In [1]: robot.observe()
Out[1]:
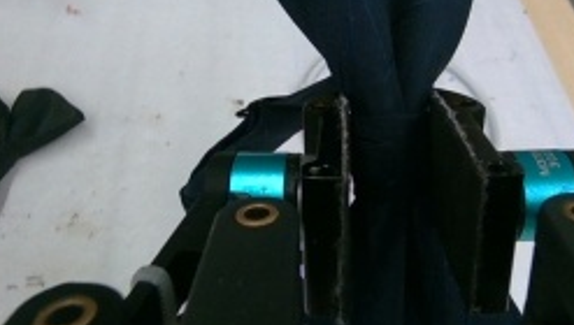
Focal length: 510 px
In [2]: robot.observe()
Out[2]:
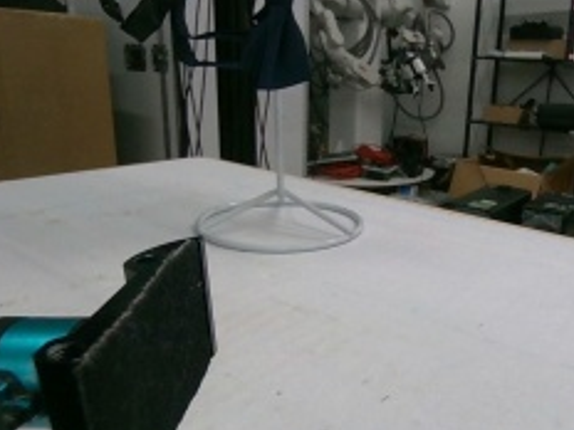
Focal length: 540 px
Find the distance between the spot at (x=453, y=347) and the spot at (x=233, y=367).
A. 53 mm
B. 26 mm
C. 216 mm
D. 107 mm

D. 107 mm

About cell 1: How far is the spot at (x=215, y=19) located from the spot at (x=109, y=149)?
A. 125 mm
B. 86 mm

A. 125 mm

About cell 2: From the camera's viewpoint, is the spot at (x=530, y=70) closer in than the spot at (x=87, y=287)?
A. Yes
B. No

B. No

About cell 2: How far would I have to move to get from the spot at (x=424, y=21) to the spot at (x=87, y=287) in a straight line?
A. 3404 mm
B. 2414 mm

A. 3404 mm

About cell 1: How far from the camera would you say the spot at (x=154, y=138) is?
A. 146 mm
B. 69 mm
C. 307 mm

C. 307 mm

